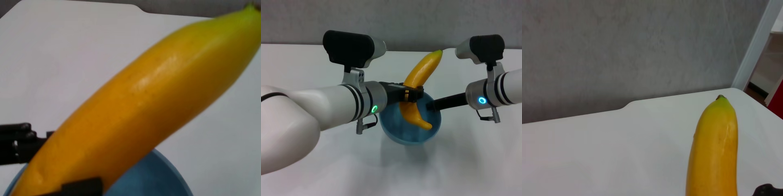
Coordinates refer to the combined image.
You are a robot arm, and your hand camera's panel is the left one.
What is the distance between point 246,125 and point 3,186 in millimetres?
295

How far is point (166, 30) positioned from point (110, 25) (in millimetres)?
110

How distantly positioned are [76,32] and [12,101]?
0.573 ft

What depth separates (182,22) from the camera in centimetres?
44.2

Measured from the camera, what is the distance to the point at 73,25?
0.484m

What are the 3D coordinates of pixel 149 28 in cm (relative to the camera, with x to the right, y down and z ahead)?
(3.4, -12.3, 44.8)

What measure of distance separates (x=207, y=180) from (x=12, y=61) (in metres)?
0.359

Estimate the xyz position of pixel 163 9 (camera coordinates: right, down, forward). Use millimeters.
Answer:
(66, -175, 499)

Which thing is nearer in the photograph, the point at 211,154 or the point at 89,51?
the point at 211,154

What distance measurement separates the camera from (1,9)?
0.622 meters

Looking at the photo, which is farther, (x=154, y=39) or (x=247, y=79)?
(x=154, y=39)

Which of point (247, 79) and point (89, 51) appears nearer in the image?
point (247, 79)

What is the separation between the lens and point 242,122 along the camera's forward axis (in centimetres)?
31.0

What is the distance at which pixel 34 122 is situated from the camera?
345 mm

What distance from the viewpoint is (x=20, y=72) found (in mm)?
414

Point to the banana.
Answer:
[146,106]

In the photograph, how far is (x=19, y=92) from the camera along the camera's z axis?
0.385 meters

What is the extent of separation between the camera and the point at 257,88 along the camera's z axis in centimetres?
33.5
